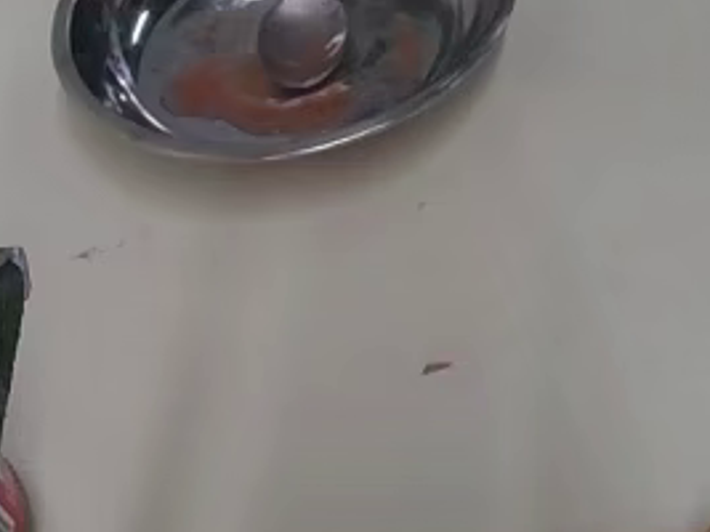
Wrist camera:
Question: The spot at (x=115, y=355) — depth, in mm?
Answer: 269 mm.

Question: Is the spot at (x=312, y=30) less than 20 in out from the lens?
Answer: Yes

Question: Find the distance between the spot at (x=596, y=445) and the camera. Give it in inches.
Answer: I'd estimate 9.3 in.

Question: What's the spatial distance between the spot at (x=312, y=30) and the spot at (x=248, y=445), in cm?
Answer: ~13.6 cm

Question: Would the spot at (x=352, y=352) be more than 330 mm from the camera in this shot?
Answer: No

